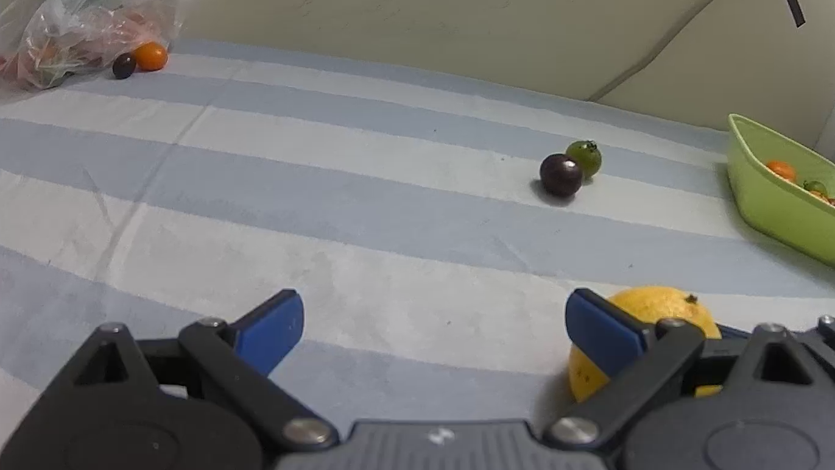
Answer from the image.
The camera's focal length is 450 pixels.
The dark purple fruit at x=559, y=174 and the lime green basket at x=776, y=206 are 7.5 inches apart.
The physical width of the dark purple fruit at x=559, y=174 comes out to 1.2 inches.
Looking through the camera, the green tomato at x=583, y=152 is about 12.2 inches away.
